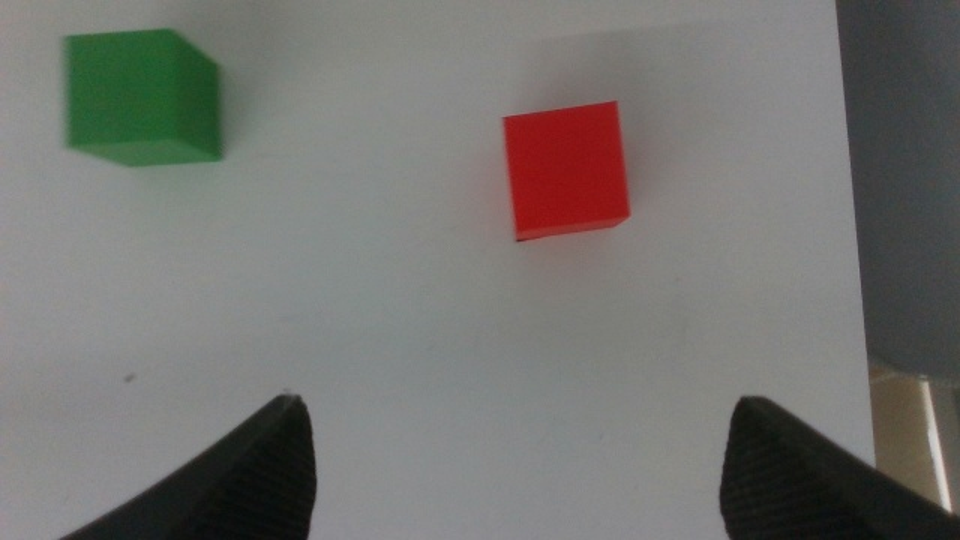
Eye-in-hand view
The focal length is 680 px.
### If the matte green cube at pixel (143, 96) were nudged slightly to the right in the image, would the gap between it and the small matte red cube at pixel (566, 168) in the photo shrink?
Yes

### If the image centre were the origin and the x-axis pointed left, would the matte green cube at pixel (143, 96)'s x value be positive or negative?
Positive

